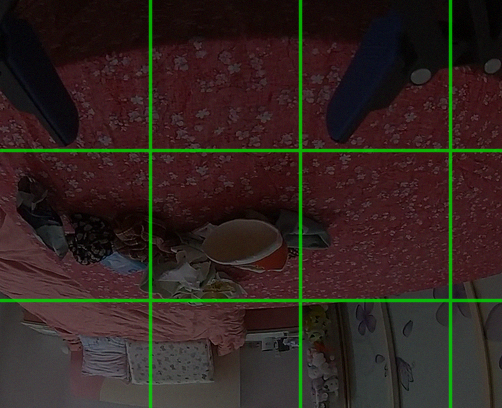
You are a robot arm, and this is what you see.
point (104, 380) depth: 1.9 meters
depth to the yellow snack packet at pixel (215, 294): 0.5 meters
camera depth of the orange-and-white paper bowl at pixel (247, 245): 0.3 meters
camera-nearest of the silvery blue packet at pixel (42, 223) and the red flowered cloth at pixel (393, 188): the silvery blue packet
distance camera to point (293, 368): 2.1 meters
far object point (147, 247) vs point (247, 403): point (247, 403)
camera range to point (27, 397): 1.8 meters
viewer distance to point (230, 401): 1.9 meters
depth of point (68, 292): 1.2 meters
